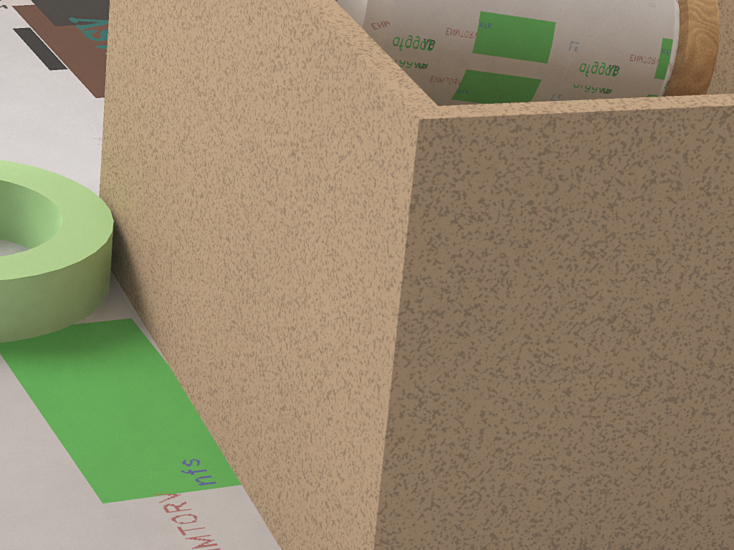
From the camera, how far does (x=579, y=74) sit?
0.86 meters

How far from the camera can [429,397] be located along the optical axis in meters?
0.73

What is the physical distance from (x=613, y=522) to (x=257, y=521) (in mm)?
125

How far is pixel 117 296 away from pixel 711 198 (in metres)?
0.31

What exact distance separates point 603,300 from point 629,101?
56mm

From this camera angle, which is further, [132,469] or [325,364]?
[132,469]

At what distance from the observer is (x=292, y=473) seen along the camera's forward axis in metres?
0.81

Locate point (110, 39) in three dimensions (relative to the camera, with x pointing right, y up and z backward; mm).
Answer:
(-93, 86, -983)

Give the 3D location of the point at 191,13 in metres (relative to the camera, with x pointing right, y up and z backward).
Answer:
(-0.057, 0.085, -0.884)

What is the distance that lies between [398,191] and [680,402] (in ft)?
0.36

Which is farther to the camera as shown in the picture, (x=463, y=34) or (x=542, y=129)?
(x=463, y=34)

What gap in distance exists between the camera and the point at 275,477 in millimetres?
829

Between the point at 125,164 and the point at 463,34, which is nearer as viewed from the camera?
the point at 463,34

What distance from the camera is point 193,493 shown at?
0.85 metres

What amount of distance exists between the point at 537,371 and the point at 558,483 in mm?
38

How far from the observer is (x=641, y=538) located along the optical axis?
0.78 meters

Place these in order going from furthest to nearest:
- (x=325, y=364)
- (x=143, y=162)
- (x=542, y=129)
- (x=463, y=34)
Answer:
(x=143, y=162) → (x=463, y=34) → (x=325, y=364) → (x=542, y=129)

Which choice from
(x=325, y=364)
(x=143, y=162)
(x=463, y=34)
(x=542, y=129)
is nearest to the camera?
(x=542, y=129)

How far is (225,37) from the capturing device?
0.85 meters

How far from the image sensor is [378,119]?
0.72m

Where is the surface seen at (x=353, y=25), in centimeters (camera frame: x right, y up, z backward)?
(-0.4, 7.0, -75.9)

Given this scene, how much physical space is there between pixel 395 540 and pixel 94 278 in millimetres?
247

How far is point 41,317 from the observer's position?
945mm
